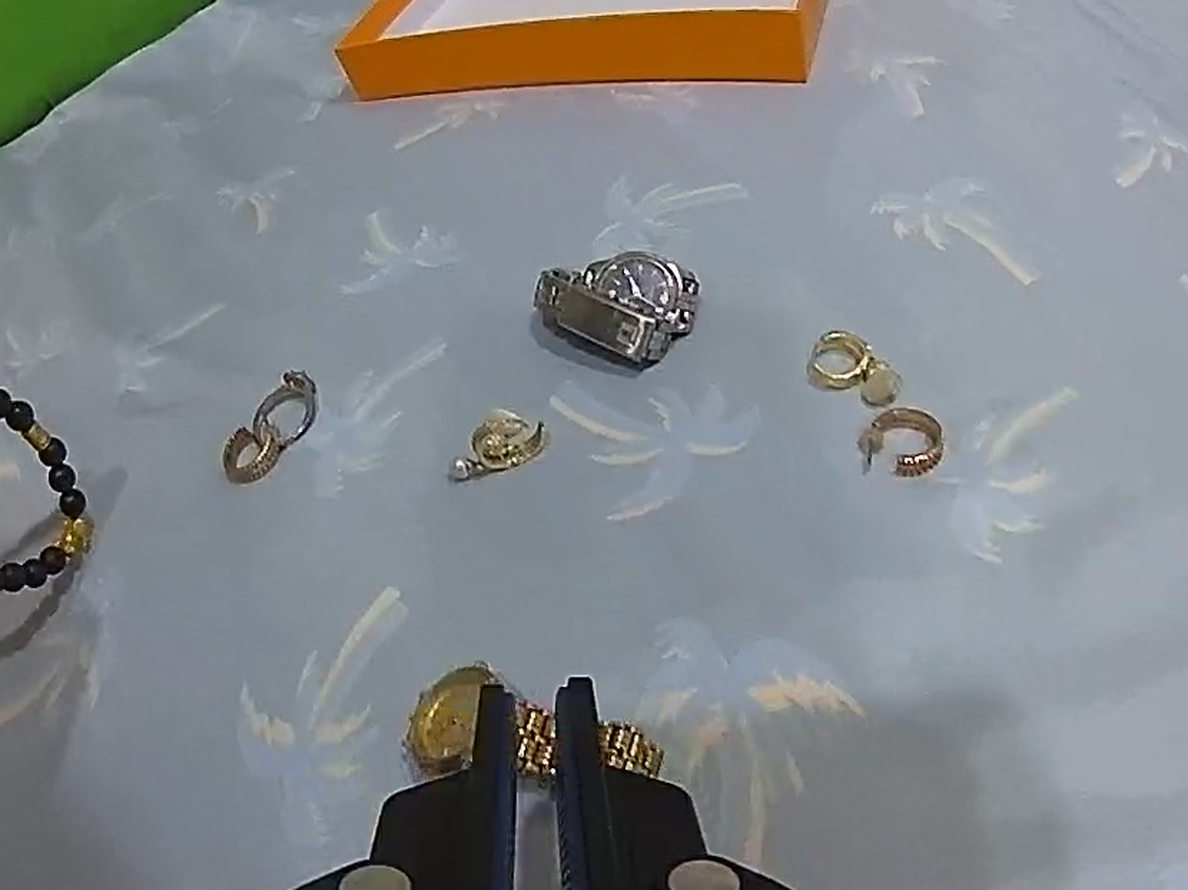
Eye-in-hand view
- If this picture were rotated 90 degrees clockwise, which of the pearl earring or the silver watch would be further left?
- the pearl earring
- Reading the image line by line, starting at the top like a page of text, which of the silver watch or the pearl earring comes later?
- the pearl earring
